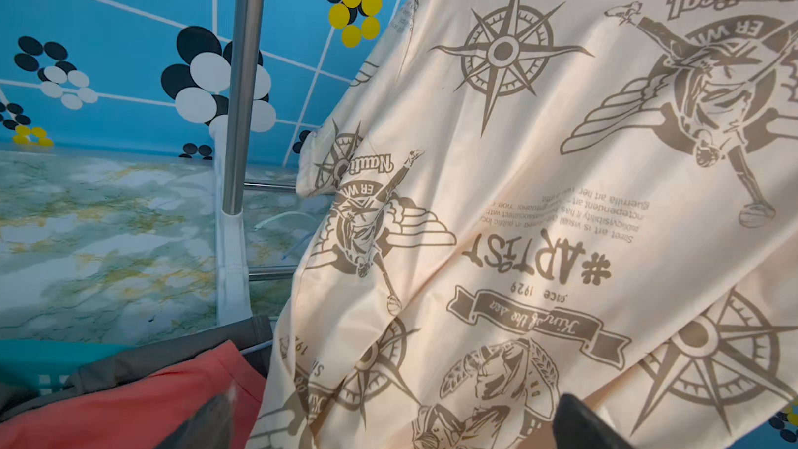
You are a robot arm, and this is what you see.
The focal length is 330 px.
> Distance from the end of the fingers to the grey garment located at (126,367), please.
roughly 22.6 centimetres
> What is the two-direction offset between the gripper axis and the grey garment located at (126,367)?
17.9 centimetres to the left; 9.6 centimetres down
